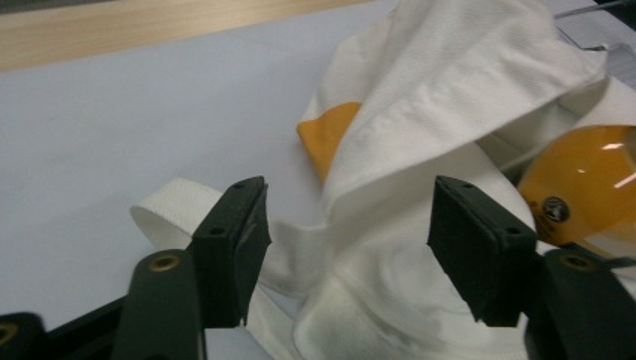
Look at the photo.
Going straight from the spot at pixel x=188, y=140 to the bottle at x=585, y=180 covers 0.238 meters.
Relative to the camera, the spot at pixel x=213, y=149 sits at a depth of 0.247 meters.
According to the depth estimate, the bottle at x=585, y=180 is 0.121 meters from the camera.
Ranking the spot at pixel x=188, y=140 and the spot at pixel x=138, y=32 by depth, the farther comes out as the spot at pixel x=138, y=32.
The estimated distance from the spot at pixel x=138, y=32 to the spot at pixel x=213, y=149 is 0.167 meters.
